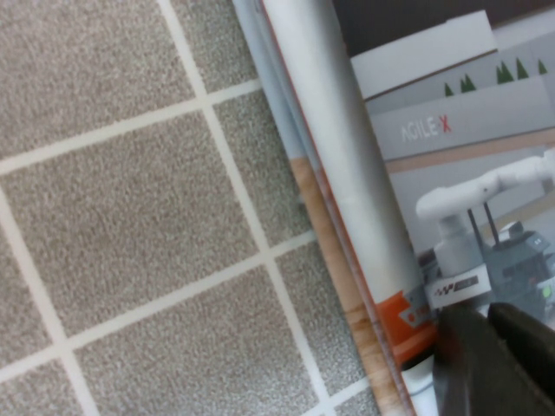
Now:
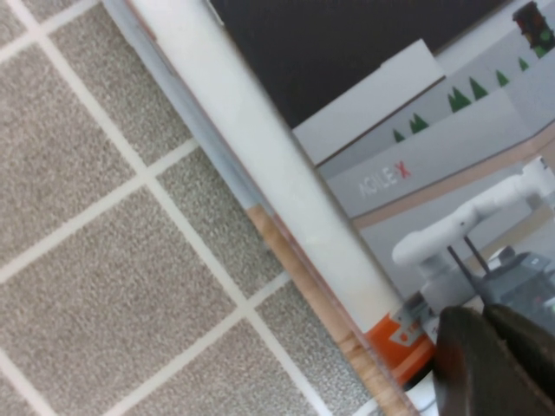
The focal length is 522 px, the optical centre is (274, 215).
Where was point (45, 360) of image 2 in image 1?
[59, 252]
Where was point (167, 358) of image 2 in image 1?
[181, 282]
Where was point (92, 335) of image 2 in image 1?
[113, 239]
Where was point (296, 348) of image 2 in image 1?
[304, 309]
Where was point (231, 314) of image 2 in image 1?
[251, 257]
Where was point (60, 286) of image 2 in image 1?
[95, 182]
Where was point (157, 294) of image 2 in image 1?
[187, 216]
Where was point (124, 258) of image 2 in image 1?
[164, 173]
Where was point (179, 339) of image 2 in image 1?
[197, 266]
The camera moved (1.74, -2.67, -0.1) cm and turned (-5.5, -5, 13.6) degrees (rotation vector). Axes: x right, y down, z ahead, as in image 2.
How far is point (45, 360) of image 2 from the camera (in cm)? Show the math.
In image 1: (59, 252)
Lens distortion: small
Corrected for the turn = (59, 252) rotated by (5.5, 5, -13.6) degrees = (120, 244)
Parallax in y = 244 - 360 = -116 px
Pixels from centre = 244 - 215 = 29 px
Depth = (focal length * move down - pixels from centre * move ahead) / parallax = (522 * (-2.67) - 29 * (-0.1)) / (-116) = (-1393.74 - (-2.9)) / (-116) = -1390.84 / (-116) = 12.0 cm
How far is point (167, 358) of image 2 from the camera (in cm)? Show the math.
In image 1: (181, 282)
Lens distortion: small
Corrected for the turn = (181, 282) rotated by (5.5, 5, -13.6) degrees = (240, 246)
Parallax in y = 246 - 358 = -112 px
Pixels from centre = 246 - 215 = 31 px
Depth = (focal length * move down - pixels from centre * move ahead) / parallax = (522 * (-2.67) - 31 * (-0.1)) / (-112) = (-1393.74 - (-3.1)) / (-112) = -1390.64 / (-112) = 12.4 cm
